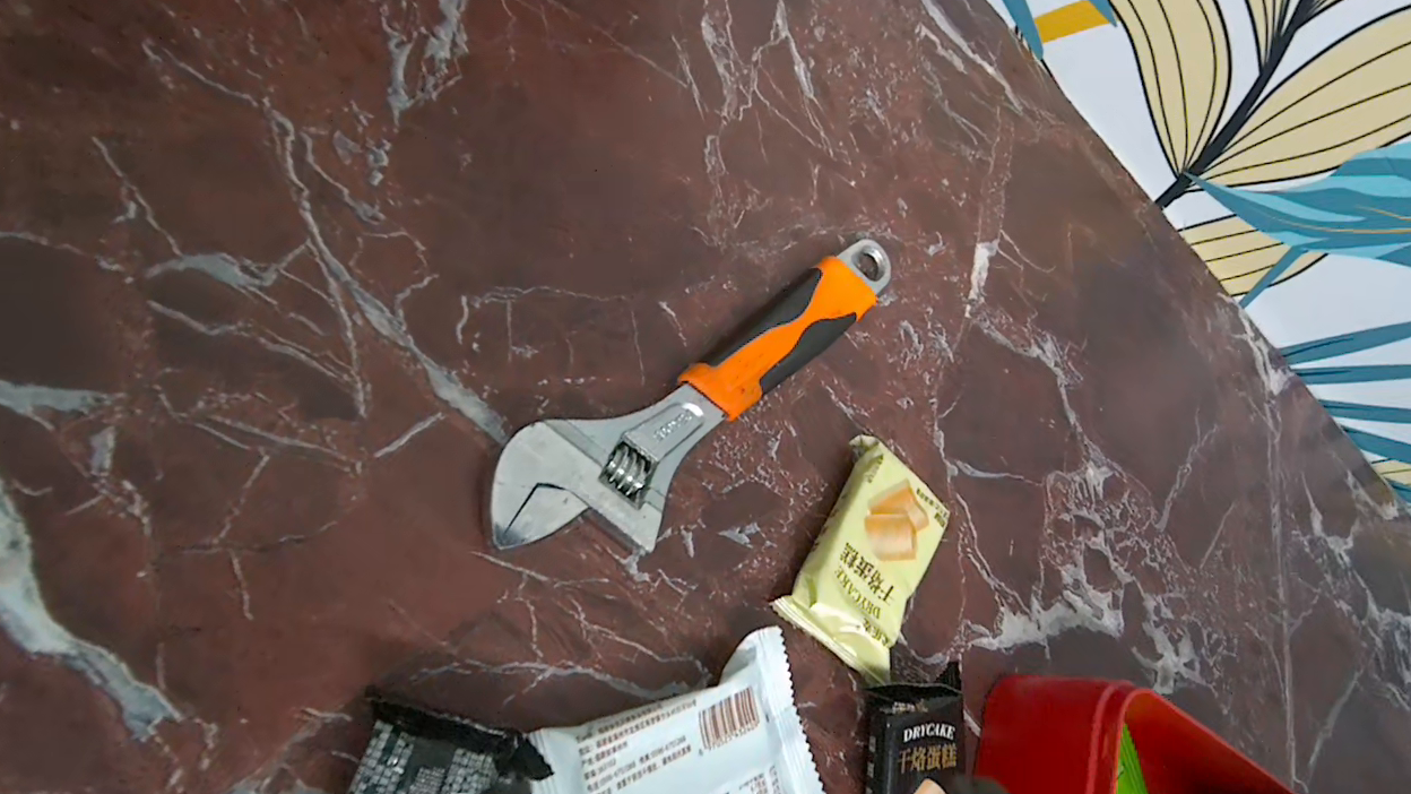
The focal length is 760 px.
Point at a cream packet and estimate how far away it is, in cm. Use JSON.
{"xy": [877, 543], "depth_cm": 29.1}
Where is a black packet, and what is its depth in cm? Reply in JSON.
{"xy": [433, 760], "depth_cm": 19.3}
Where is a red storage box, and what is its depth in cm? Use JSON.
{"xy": [1050, 727], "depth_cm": 29.4}
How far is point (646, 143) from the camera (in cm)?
29.4
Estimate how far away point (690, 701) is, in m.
0.23
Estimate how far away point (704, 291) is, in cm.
29.3
